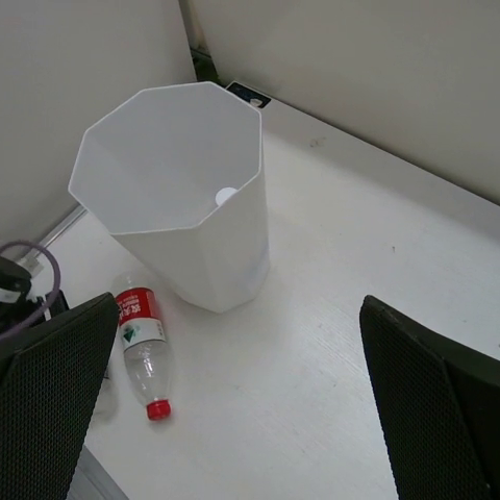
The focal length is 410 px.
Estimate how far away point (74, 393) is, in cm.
11.3
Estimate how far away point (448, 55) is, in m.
0.534
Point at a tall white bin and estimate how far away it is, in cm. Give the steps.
Position in the image: (207, 260)
Endpoints: (82, 206), (264, 193)
Size in the image = √((264 − 82)² + (206 − 193)²) = 182 px
Actual size ≈ 19.2 cm
Depth = focal length × actual size / size in the image = 410 × 19.2 / 182 = 43.3 cm
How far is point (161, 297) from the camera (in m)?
0.680
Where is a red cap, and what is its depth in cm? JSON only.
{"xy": [158, 410], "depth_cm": 55.5}
